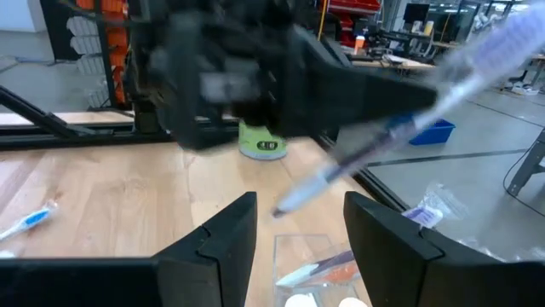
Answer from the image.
the depth at point column 238, row 78, in cm?
13.5

Looking at this photo, what's the depth of point column 239, row 103, in cm?
13.7

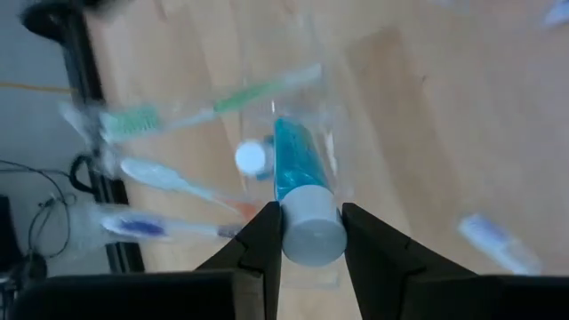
the depth at point column 224, row 132, in cm?
30.5

Looking at this photo, what's the depth of point column 343, row 280, in cm?
26.0

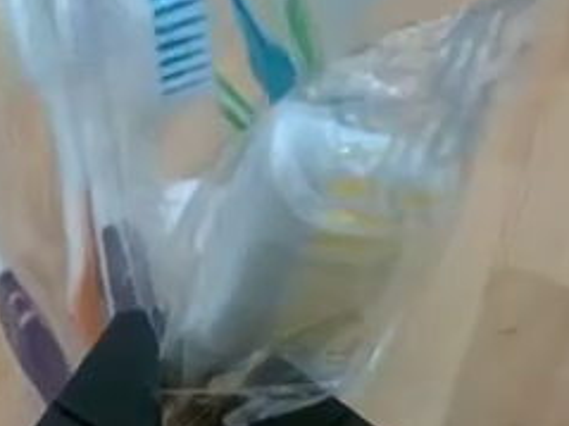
the depth at point column 527, row 60, in cm?
38.5

Looking at this photo, what's the depth of point column 13, row 284, in cm?
16.3

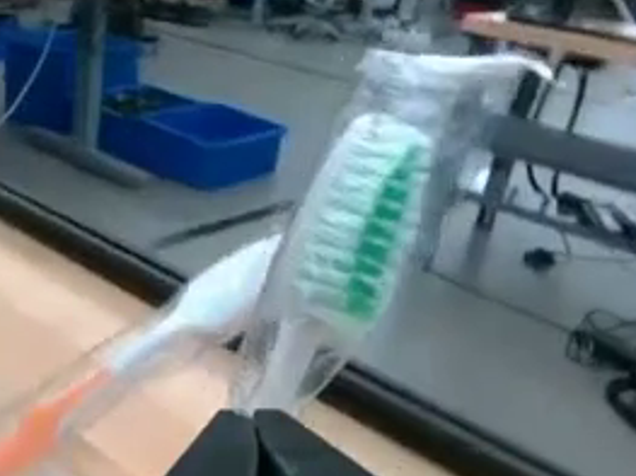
the depth at point column 579, row 436, in cm?
202.8

Looking at this photo, what's the depth of point column 441, row 375, in cm?
217.0

